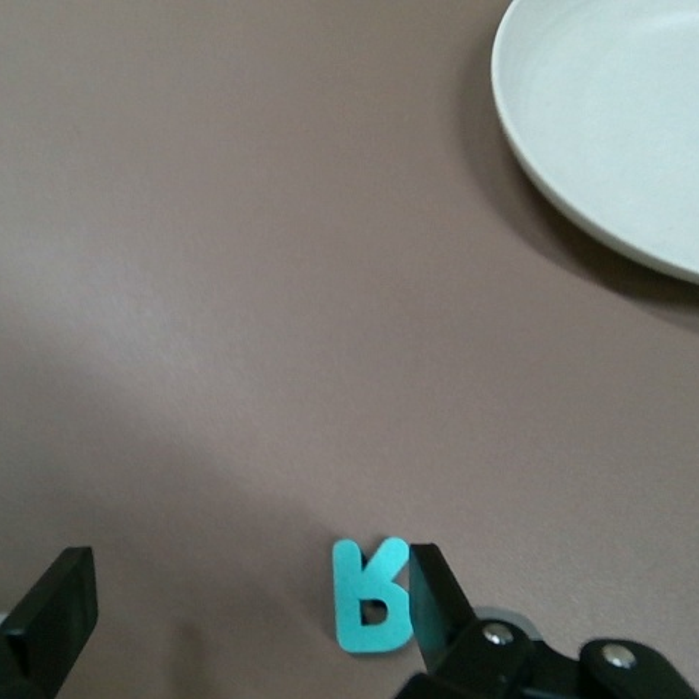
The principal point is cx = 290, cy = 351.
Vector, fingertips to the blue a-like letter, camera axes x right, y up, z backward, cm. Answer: (3.7, -1.6, -2.0)
